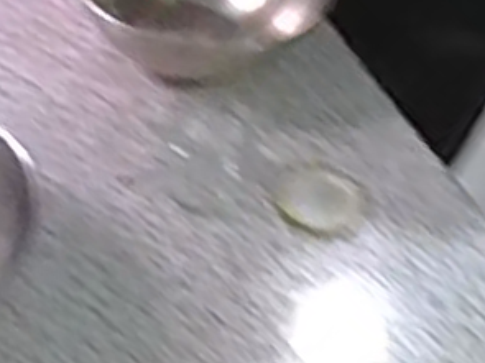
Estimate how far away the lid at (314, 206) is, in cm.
90.7
